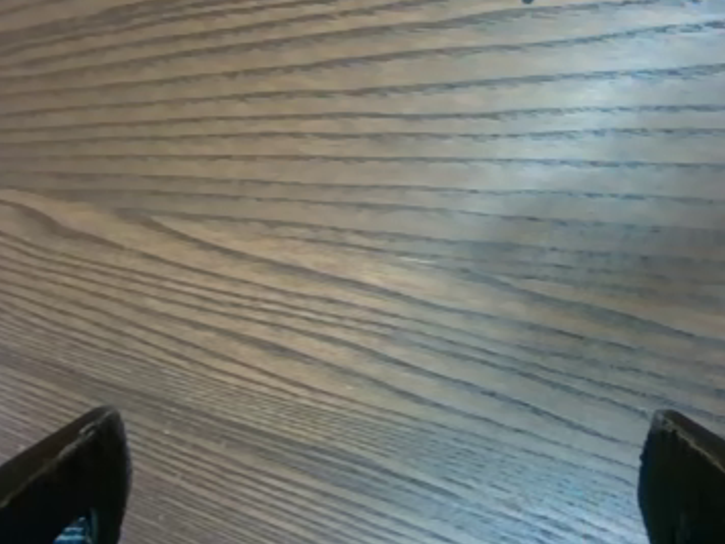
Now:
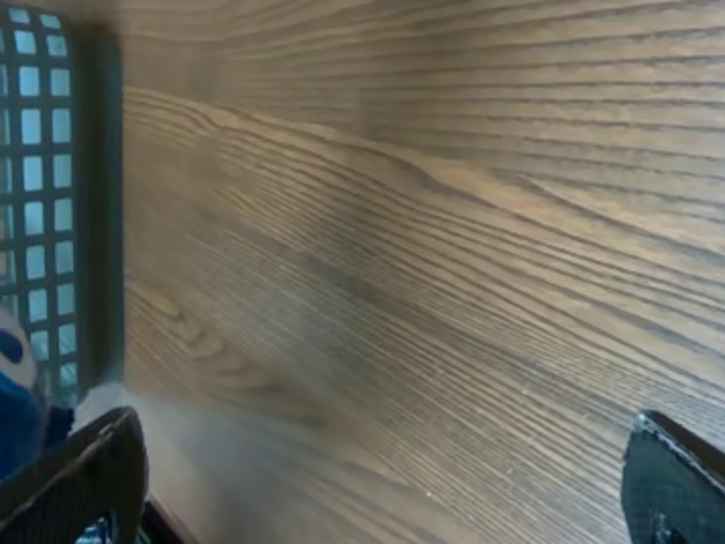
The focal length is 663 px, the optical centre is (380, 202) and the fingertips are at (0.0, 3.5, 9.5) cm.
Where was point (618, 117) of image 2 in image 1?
[221, 150]
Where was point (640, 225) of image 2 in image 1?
[249, 251]
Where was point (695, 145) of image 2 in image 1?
[286, 173]
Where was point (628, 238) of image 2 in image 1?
[241, 265]
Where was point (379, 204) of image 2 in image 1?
[6, 257]
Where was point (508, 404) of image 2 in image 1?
[152, 448]
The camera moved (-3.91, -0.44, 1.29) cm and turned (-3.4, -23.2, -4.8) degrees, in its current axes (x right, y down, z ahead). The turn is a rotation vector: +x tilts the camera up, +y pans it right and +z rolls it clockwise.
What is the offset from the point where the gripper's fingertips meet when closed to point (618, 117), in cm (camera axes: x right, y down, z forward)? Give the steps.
In image 1: (221, 150)
Lens distortion: small
With the camera's turn undone = (221, 150) rotated by (3.4, 23.2, 4.8) degrees = (500, 109)
Shift in x = 500 - 618 = -118 px
Pixels from centre = 500 - 380 = 120 px
Depth = (focal length * move right - pixels from centre * move ahead) / shift = (663 * (-3.91) - 120 * 1.29) / (-118) = (-2592.33 - 154.8) / (-118) = -2747.13 / (-118) = 23.3 cm
Right of the camera = (x - centre x) * depth / focal length = (618 - 380) * 23.3 / 663 = 8.4 cm
Down from the camera = (y - centre y) * depth / focal length = (117 - 202) * 23.3 / 663 = -3.0 cm
Offset = (right, down, depth) - fingertips = (8.4, -3.0, 23.3) - (0.0, 3.5, 9.5) = (8.4, -6.5, 13.8) cm
Would the fingertips close on that exact spot? no
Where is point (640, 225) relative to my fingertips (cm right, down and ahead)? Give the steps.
In image 1: (249, 251)
Lens distortion: small
With the camera's turn undone = (249, 251) rotated by (3.4, 23.2, 4.8) degrees = (519, 211)
Shift in x = 519 - 640 = -121 px
Pixels from centre = 519 - 380 = 139 px
Depth = (focal length * move right - pixels from centre * move ahead) / shift = (663 * (-3.91) - 139 * 1.29) / (-121) = (-2592.33 - 179.31) / (-121) = -2771.64 / (-121) = 22.9 cm
Right of the camera = (x - centre x) * depth / focal length = (640 - 380) * 22.9 / 663 = 9.0 cm
Down from the camera = (y - centre y) * depth / focal length = (225 - 202) * 22.9 / 663 = 0.8 cm
Offset = (right, down, depth) - fingertips = (9.0, 0.8, 22.9) - (0.0, 3.5, 9.5) = (9.0, -2.7, 13.4) cm
Would the fingertips close on that exact spot? no
